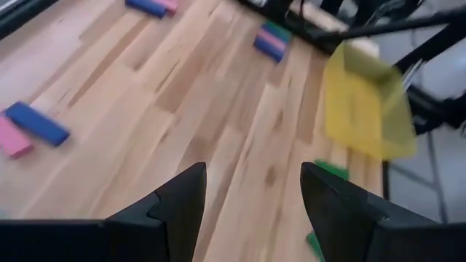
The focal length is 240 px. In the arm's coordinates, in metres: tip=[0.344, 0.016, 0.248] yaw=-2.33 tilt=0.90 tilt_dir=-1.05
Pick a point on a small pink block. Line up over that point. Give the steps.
Small pink block: at (15, 142)
Going straight down, the gripper lands at: (181, 232)
Error right in the image ≈ -0.217 m
Error up in the image ≈ 0.095 m
Image right, in the arm's axes = (cos(yaw), sin(yaw)) = (cos(-2.33), sin(-2.33)) = (-0.688, -0.725)
Image up, in the arm's axes = (-sin(yaw), cos(yaw)) = (0.725, -0.688)
Move = error right × image right + error up × image up = -0.217 × (-0.688, -0.725) + 0.095 × (0.725, -0.688) = (0.218, 0.092) m
Target = tip + move = (0.344, 0.016) + (0.218, 0.092) = (0.562, 0.108) m
Length of the move = √(0.218² + 0.092²) = 0.237 m
Lined up to begin with (within 0.02 m)? 0.237 ≥ 0.02, so no
